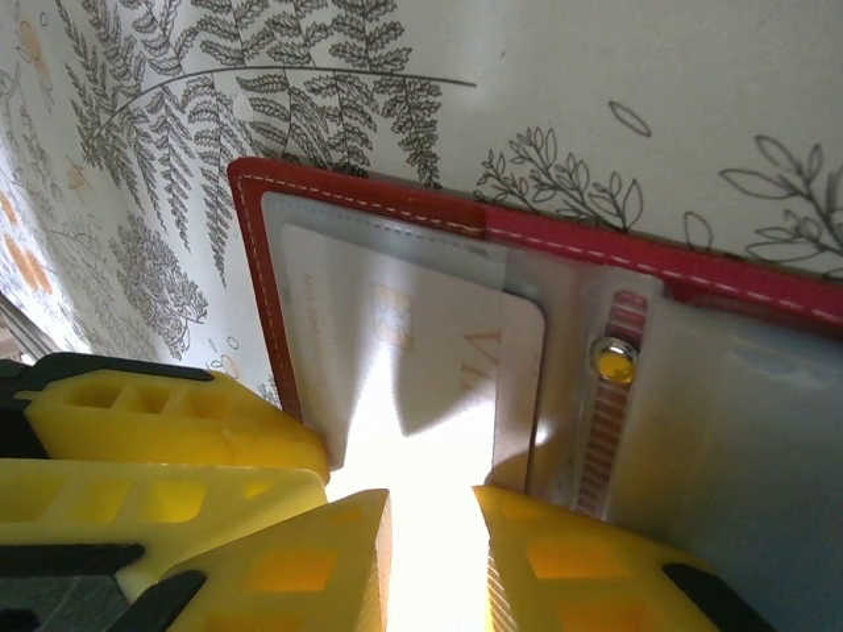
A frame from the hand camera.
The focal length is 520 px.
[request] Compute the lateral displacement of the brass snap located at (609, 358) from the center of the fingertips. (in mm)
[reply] Right 22 mm
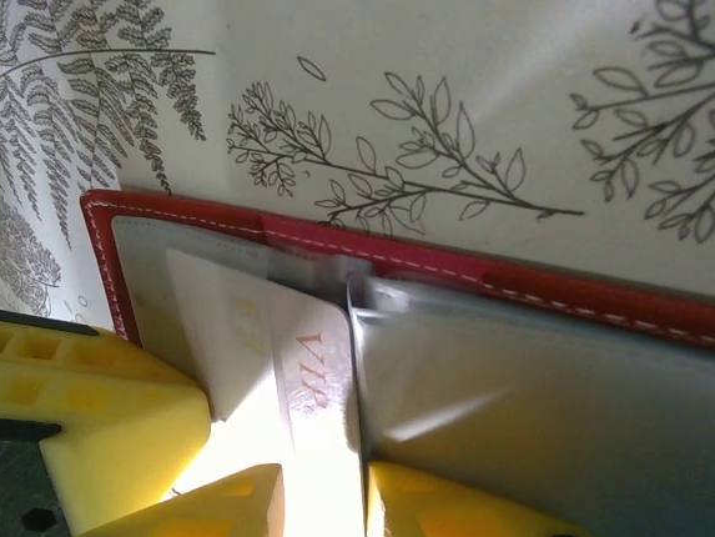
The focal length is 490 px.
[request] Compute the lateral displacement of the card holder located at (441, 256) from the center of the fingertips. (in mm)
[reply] Right 16 mm
